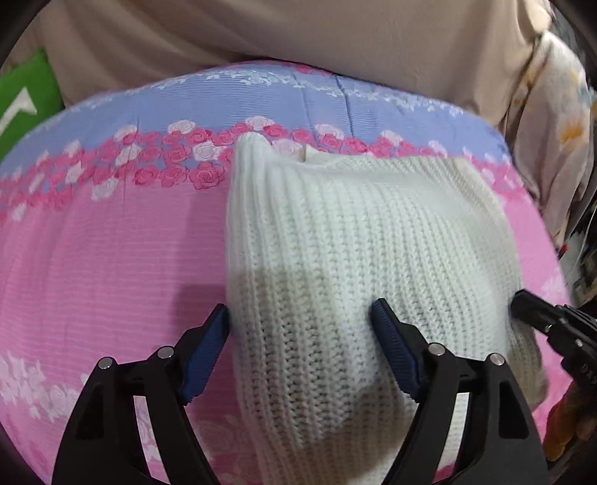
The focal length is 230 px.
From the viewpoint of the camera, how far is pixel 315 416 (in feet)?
0.26

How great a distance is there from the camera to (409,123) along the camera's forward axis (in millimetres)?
343

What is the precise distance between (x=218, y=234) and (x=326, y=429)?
0.524ft

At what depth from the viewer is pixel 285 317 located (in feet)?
0.33

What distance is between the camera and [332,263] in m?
0.11

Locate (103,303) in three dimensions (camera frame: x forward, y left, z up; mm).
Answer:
(136, 160, -49)

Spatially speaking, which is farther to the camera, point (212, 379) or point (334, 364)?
point (212, 379)

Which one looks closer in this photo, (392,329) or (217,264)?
(392,329)

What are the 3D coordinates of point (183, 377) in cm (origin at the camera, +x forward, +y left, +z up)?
(6.2, 3.9, -4.6)

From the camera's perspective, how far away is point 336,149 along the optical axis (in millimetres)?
266

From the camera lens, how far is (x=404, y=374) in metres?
0.07

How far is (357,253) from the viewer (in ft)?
0.38

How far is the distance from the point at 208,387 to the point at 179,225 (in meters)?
0.13

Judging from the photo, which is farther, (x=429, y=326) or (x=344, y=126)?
(x=344, y=126)

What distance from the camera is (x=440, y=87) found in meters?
0.41

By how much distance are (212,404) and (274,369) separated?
0.07m

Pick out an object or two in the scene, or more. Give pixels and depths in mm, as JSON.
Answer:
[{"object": "white knit garment", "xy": [356, 243], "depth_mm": 118}]

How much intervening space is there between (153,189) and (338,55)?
0.44 meters
